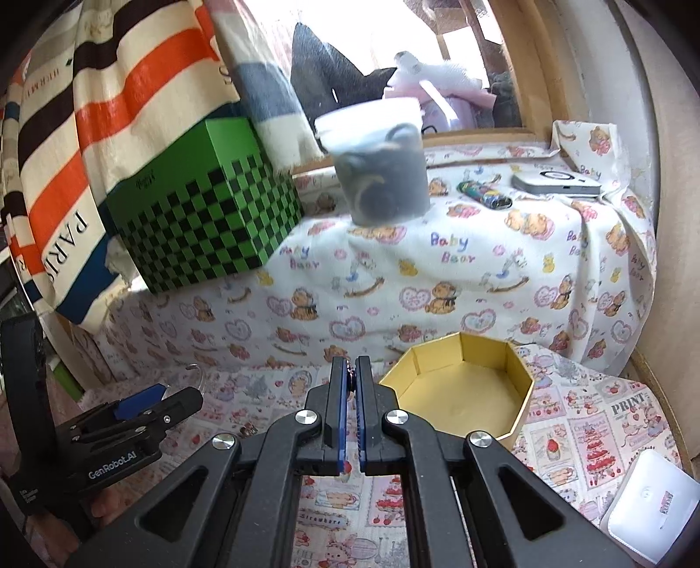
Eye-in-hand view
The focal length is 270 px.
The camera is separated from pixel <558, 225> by 7 inches.
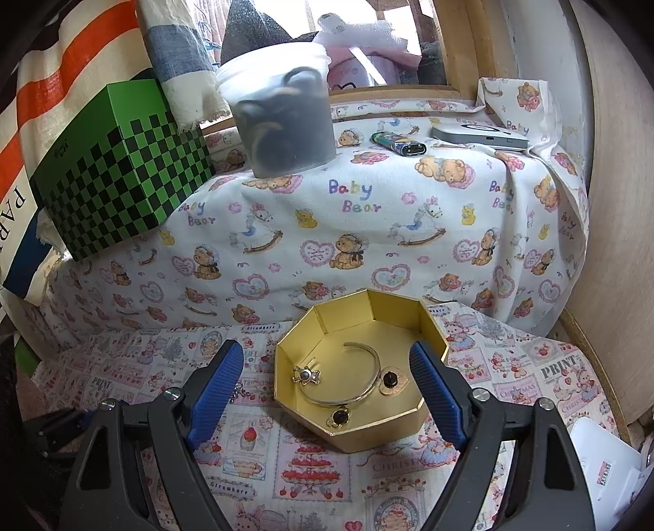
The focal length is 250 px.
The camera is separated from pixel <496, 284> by 8 inches.
